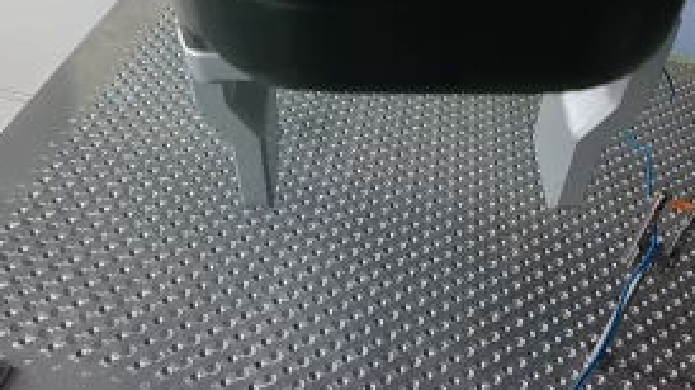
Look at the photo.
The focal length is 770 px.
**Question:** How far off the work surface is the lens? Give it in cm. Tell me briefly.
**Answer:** The lens's height over the work surface is 45.4 cm.

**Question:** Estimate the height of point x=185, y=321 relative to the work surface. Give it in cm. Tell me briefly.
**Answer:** Point x=185, y=321 is 0.0 cm above the work surface.

